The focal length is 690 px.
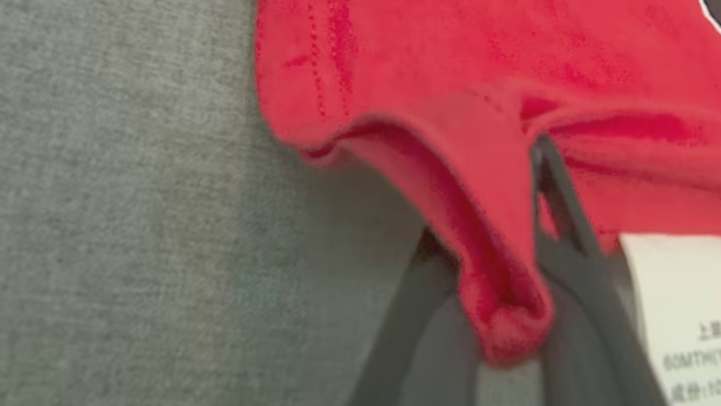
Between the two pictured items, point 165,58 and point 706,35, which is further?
point 706,35

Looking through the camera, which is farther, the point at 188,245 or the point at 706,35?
the point at 706,35

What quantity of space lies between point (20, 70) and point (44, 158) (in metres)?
0.017

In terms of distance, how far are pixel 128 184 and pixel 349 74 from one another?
0.049 meters

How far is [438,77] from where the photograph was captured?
6.26 inches

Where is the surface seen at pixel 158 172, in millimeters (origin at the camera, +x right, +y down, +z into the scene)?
(-37, -6, 136)

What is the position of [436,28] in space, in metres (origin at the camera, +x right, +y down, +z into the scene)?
(0.018, -0.043, 0.163)

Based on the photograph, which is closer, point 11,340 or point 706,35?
point 11,340

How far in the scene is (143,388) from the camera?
0.131 m

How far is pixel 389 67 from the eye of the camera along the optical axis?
15.5 centimetres

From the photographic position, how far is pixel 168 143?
0.138 meters

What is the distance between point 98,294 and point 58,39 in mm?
47

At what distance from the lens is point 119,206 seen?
0.133 m

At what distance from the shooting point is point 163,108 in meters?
0.139

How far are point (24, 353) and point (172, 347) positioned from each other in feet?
0.075

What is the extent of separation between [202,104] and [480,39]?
6.9 centimetres

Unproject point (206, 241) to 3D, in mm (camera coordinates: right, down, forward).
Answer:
(-28, 7, 138)

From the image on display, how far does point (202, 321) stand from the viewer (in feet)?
0.444

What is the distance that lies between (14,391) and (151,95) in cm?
5.5

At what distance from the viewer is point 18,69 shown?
13.1 centimetres

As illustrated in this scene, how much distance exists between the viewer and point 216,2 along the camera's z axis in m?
0.147
